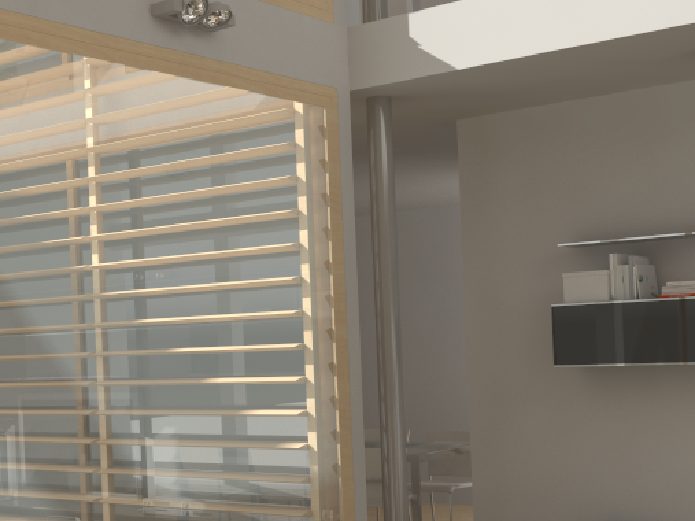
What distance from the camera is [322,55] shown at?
567 cm

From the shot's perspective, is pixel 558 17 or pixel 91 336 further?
pixel 558 17

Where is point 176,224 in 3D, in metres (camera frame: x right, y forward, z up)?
(-0.67, 4.76, 0.14)

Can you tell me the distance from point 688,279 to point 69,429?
3.21m

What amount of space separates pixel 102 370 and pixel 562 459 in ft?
9.45

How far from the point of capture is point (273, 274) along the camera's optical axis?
17.2ft

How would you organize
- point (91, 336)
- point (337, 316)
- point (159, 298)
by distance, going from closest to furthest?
point (91, 336) → point (159, 298) → point (337, 316)

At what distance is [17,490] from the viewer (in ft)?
13.1

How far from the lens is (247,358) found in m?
5.06

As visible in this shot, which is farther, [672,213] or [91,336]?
[672,213]

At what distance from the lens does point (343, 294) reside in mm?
5666

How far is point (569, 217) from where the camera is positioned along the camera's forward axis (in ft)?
20.9

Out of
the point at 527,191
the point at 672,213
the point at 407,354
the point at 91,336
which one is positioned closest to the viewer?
the point at 91,336

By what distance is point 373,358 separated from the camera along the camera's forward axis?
1156 centimetres

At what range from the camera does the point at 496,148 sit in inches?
260

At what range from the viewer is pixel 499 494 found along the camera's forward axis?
257 inches

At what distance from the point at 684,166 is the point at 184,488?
2.95 metres

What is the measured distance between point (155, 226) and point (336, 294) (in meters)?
1.21

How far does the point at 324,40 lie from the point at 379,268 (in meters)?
1.11

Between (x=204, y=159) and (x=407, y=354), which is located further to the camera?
(x=407, y=354)

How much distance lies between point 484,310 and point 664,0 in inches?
84.5

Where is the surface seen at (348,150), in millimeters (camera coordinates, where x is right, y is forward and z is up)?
(3, 5789, 516)

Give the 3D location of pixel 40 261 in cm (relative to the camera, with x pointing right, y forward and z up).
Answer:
(-107, 417, 0)
